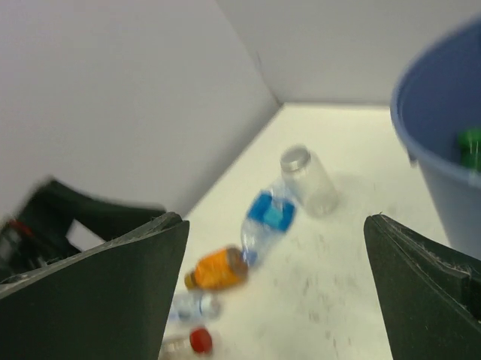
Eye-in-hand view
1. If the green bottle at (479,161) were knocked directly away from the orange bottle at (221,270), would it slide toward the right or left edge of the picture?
Right
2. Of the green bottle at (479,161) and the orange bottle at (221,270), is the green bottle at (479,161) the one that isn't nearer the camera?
No
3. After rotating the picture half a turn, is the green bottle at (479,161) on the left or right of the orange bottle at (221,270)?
Left
